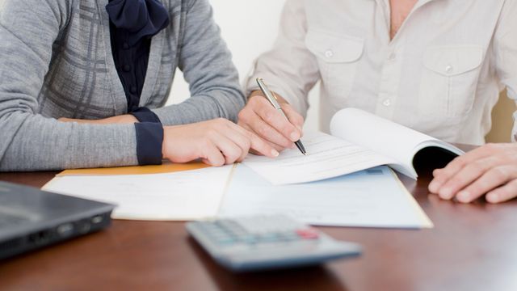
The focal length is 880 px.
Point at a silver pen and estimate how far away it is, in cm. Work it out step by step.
Location: (277, 107)
Endpoints: (258, 78), (306, 154)
Apparent size = √((306 − 258)² + (154 − 78)²) = 90 px
True size ≈ 13.8 cm
Depth = focal length × true size ÷ apparent size = 880 × 13.8 ÷ 90 = 134.9 cm
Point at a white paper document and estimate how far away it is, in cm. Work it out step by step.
Location: (329, 200)
Endpoints: (225, 196), (421, 208)
Apparent size = √((421 − 225)² + (208 − 196)²) = 196 px
True size ≈ 22.6 cm
Depth = focal length × true size ÷ apparent size = 880 × 22.6 ÷ 196 = 101.5 cm
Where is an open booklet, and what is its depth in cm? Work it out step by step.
Location: (356, 150)
Endpoints: (243, 162), (463, 152)
Apparent size = √((463 − 243)² + (162 − 152)²) = 220 px
True size ≈ 30.5 cm
Depth = focal length × true size ÷ apparent size = 880 × 30.5 ÷ 220 = 122.0 cm
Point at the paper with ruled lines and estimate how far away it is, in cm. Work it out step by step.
Location: (152, 193)
Endpoints: (44, 188), (223, 193)
Apparent size = √((223 − 44)² + (193 − 188)²) = 179 px
True size ≈ 21.2 cm
Depth = focal length × true size ÷ apparent size = 880 × 21.2 ÷ 179 = 104.2 cm
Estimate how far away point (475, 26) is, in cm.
163.3
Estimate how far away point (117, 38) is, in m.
1.41
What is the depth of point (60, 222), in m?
0.86
